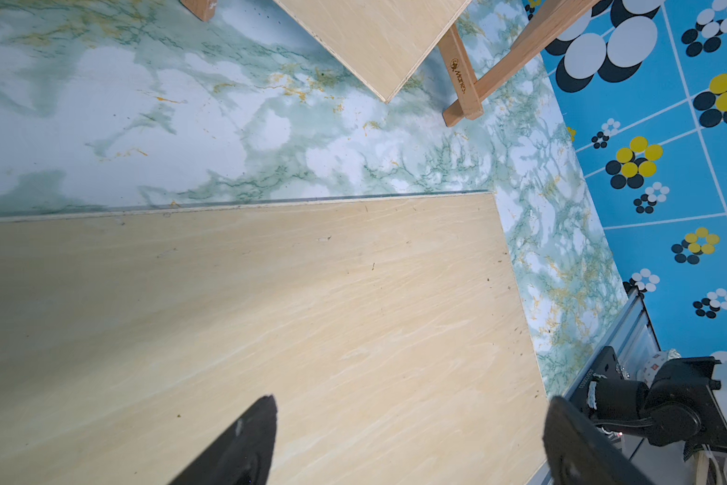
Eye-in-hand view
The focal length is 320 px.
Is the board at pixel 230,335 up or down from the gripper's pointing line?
down
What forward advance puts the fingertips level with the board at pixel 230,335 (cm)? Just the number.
9
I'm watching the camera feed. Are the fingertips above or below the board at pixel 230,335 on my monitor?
below
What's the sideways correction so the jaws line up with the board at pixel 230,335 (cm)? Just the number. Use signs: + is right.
-11
